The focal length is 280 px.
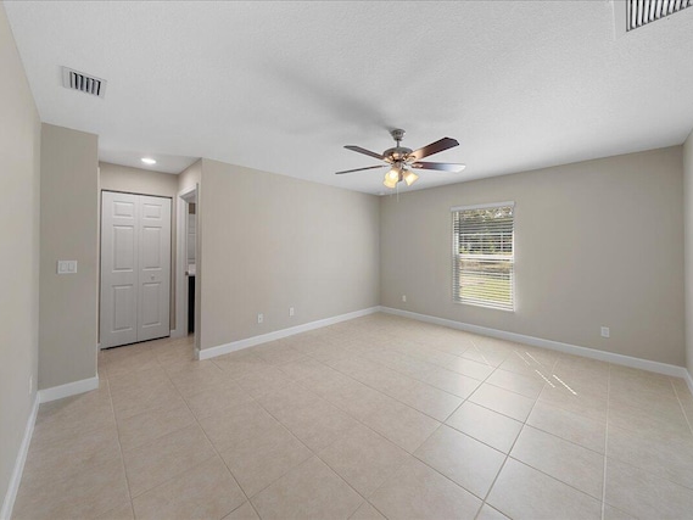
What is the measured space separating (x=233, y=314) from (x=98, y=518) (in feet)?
7.83

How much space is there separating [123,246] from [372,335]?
3.83m

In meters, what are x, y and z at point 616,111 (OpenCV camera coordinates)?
(2.21, -1.21, 2.25)

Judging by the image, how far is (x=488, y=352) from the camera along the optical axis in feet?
12.0

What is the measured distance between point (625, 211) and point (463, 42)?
321 cm

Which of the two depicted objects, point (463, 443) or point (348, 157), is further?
point (348, 157)

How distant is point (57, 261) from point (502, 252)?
17.5 ft

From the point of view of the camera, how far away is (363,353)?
11.9 ft

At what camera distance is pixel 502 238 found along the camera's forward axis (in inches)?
167

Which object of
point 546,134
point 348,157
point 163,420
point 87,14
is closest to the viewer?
point 87,14

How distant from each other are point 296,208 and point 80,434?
340cm

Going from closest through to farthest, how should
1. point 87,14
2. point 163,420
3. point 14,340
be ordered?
point 87,14
point 14,340
point 163,420

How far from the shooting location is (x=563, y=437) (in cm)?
203

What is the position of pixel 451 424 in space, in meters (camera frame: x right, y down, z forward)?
(0.83, 1.30, 2.19)

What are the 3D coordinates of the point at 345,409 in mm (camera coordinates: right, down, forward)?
(-12, 1292, 2378)

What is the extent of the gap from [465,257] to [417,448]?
11.2 ft

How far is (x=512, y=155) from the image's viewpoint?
3312mm

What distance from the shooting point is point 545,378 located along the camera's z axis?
116 inches

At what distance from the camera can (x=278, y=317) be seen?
4.26 metres

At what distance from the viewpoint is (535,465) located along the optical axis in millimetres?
1768

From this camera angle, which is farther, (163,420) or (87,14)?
(163,420)

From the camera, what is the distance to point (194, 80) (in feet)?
6.21

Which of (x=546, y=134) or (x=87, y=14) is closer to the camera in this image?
(x=87, y=14)
